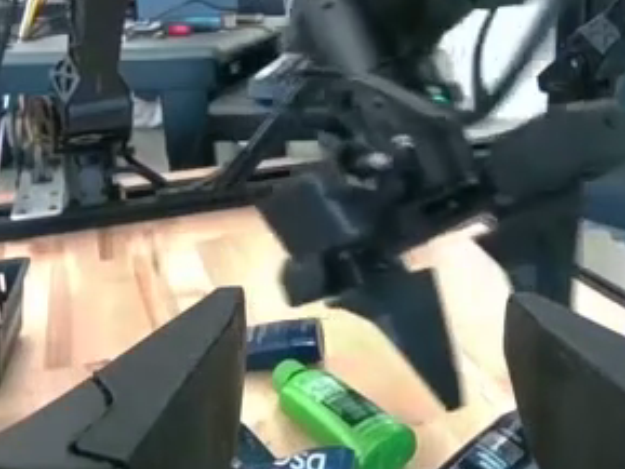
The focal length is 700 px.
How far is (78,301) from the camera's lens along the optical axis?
0.584 m

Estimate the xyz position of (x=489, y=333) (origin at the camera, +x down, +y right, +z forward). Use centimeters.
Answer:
(7.1, 12.8, 51.0)

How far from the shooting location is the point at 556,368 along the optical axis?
89mm

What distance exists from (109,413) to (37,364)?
477 mm

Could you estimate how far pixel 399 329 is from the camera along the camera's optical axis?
1.055 ft

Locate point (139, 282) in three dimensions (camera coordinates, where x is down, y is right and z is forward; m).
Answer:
(0.041, -0.151, 0.614)

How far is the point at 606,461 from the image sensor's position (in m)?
0.079

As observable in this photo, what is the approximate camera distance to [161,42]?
1.119 meters

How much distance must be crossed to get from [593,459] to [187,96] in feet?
3.320

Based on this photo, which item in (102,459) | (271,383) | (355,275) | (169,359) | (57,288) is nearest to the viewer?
(102,459)

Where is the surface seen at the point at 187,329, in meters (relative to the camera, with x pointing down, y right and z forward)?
(0.012, -0.016, 0.090)

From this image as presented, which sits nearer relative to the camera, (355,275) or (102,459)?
(102,459)

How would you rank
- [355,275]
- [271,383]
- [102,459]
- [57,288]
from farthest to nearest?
[57,288]
[271,383]
[355,275]
[102,459]

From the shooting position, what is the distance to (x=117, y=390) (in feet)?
0.239

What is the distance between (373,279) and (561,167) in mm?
96

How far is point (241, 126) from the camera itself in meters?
0.986

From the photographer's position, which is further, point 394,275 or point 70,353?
point 70,353

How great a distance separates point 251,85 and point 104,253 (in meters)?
0.421

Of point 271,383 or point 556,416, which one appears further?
point 271,383

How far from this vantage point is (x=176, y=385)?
74 mm

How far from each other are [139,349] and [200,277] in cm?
54.3

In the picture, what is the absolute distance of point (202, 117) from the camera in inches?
41.60

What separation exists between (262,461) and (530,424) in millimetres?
284
